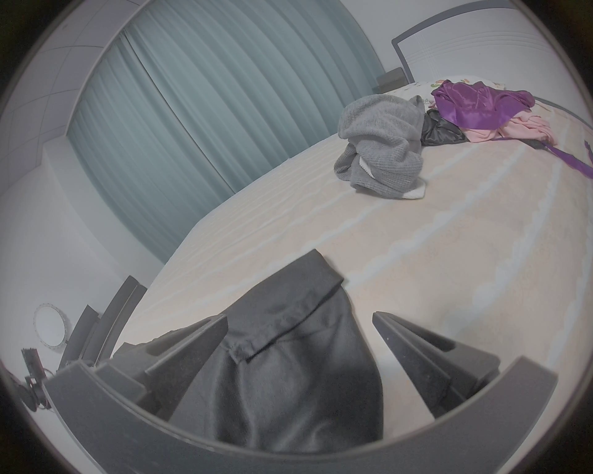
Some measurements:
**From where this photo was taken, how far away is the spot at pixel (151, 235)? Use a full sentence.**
Along the camera's viewing axis, the spot at pixel (151, 235) is 162.1 cm out.

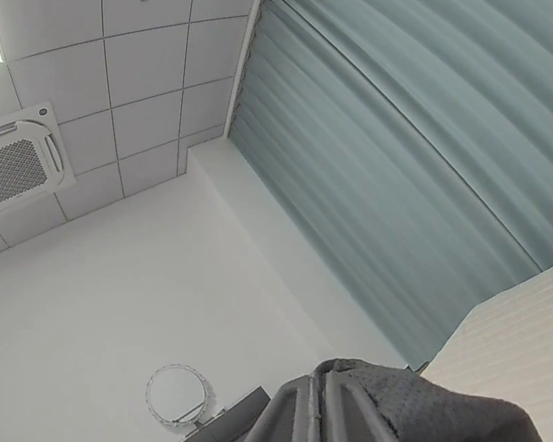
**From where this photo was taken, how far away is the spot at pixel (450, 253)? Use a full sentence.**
Along the camera's viewing axis, the spot at pixel (450, 253) is 197.7 cm out.

